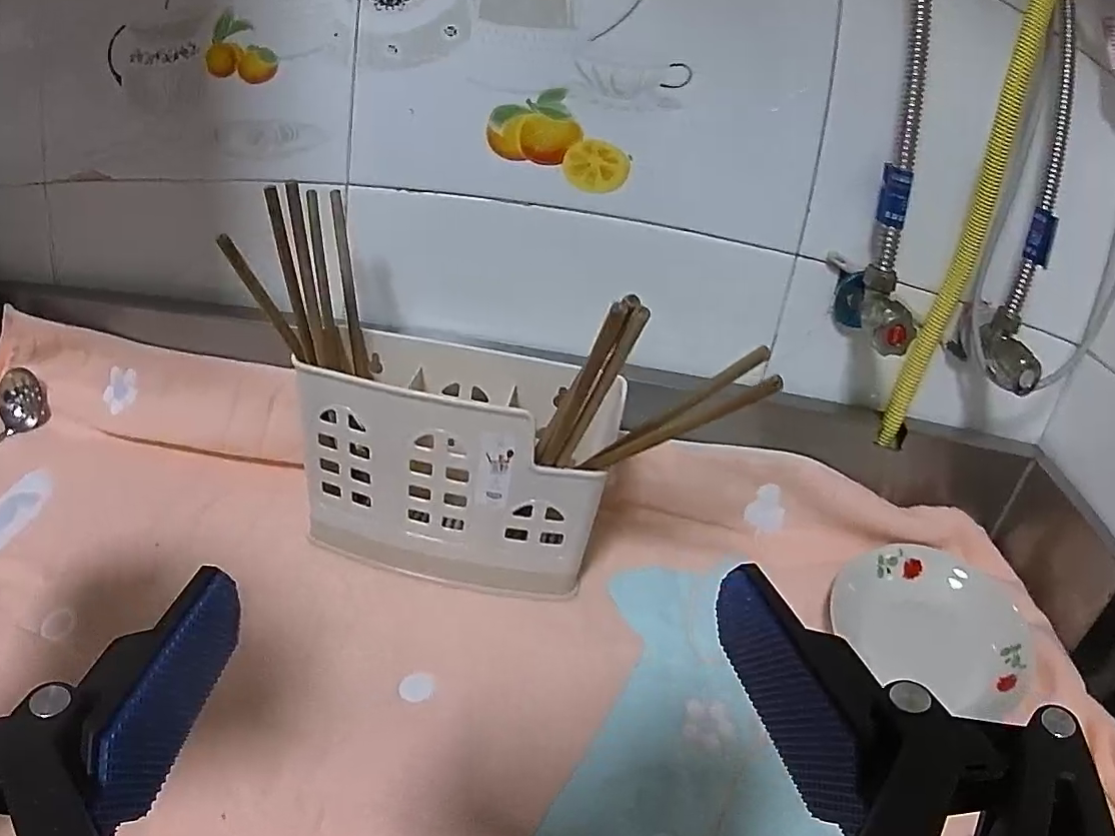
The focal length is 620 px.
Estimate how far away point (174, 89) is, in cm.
40.5
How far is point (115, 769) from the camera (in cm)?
6.0
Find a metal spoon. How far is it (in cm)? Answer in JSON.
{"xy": [22, 395], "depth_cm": 48.0}
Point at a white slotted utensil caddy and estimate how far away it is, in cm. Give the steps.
Pixel: (422, 482)
Endpoints: (305, 437), (602, 489)
Apparent span = sqrt((602 - 305)^2 + (489 - 437)^2) = 302 px
Actual span: about 18.3 cm
Distance = focal length * actual span / apparent span = 620 * 18.3 / 302 = 37.6 cm
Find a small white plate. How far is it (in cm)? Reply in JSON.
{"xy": [923, 618], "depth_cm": 36.1}
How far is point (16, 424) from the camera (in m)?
0.480
